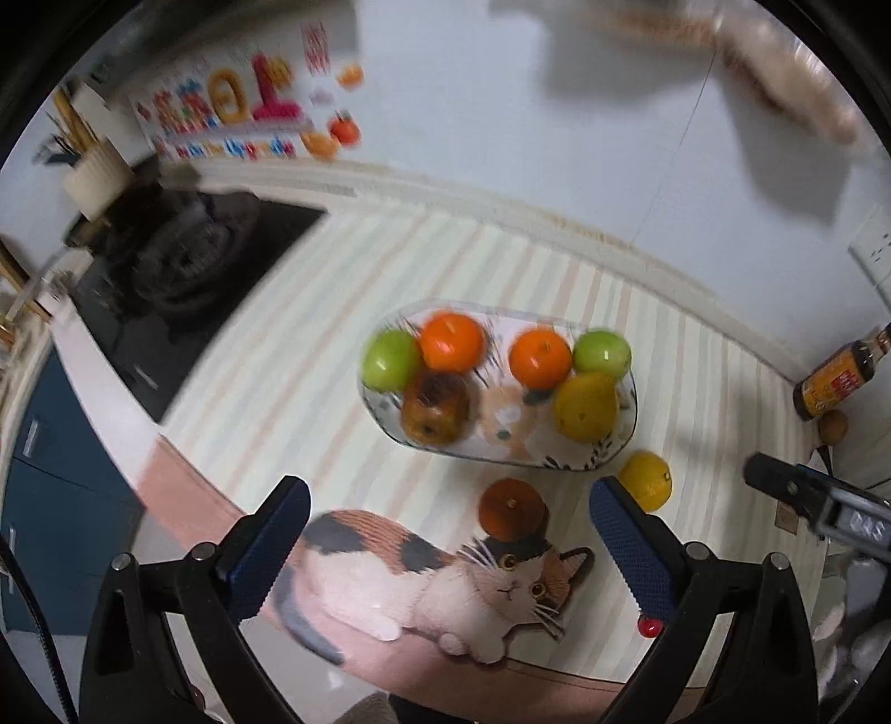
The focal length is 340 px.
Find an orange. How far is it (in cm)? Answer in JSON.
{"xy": [539, 358], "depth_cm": 30.3}
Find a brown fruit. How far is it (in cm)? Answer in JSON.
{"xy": [434, 398], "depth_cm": 26.3}
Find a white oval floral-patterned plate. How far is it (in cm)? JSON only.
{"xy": [512, 428], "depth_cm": 32.0}
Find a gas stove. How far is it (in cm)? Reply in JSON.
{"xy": [190, 285], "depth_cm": 37.3}
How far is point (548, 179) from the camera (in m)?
0.36
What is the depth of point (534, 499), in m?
0.25
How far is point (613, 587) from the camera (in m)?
0.26
